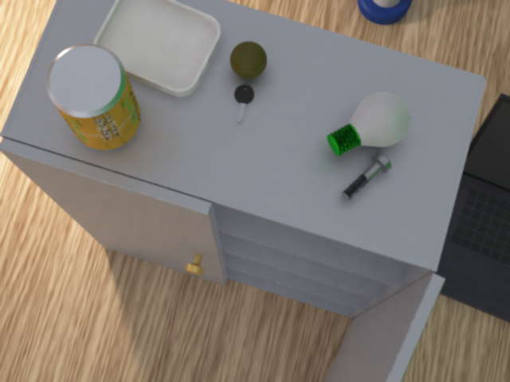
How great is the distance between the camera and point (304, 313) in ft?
4.512

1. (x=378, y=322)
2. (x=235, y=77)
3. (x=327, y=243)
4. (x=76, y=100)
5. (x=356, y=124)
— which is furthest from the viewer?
(x=378, y=322)

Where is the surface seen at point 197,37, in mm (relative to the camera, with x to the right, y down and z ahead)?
(-63, -168, 833)

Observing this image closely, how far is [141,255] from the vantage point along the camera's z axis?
1.325 metres

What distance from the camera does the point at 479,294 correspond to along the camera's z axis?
4.509 feet

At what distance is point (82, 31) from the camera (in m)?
0.837

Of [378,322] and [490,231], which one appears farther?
[490,231]

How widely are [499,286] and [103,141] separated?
0.879 m

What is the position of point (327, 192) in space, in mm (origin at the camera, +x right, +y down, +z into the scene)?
(75, 2, 795)

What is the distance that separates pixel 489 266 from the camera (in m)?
1.387

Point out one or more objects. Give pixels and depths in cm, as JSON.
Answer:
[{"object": "tray", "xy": [161, 42], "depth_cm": 83.1}, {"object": "bolt", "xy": [368, 174], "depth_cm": 78.2}]

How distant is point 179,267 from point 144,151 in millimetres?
541

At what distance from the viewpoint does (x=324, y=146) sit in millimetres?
807

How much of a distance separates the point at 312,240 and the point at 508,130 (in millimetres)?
547

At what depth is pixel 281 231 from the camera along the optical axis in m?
0.940

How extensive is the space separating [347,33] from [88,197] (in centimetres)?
77.2

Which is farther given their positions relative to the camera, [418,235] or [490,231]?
[490,231]

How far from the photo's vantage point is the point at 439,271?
4.541 feet
